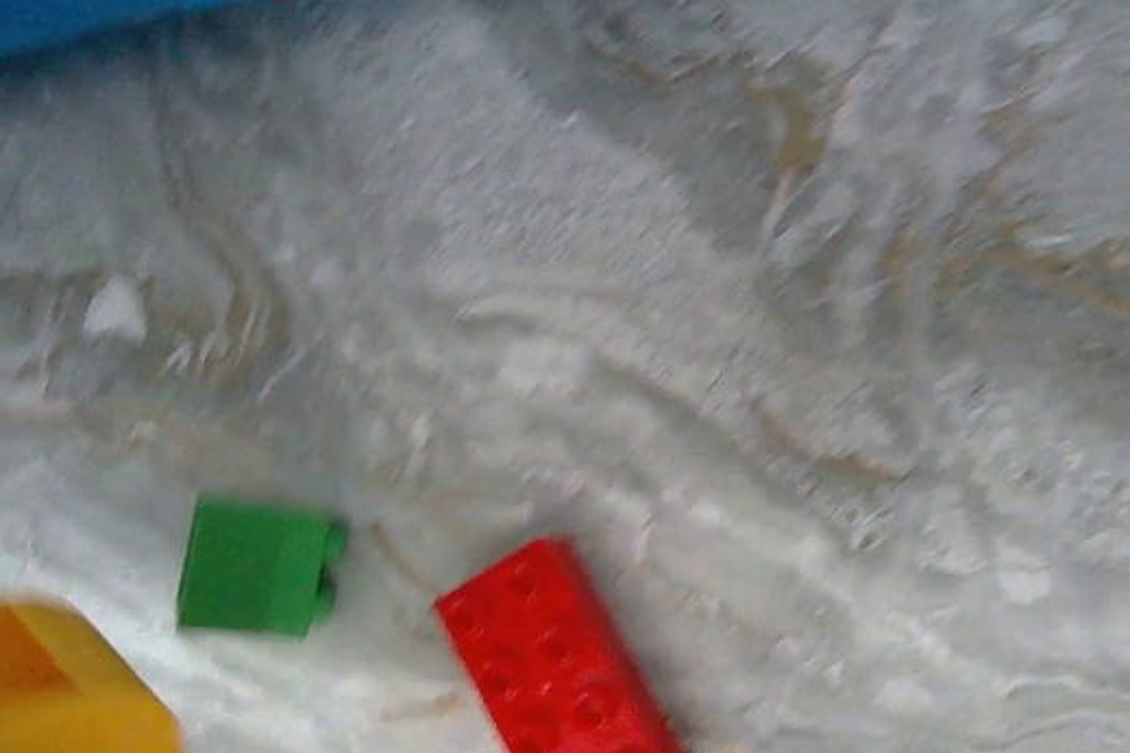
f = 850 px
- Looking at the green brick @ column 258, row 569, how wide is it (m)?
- About 0.034 m.
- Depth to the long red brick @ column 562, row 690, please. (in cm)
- About 18.9 cm.
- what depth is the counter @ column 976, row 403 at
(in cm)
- About 19.4 cm.
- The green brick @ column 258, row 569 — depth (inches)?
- About 8.0 in.
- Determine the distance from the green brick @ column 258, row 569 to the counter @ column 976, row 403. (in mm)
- About 174 mm.
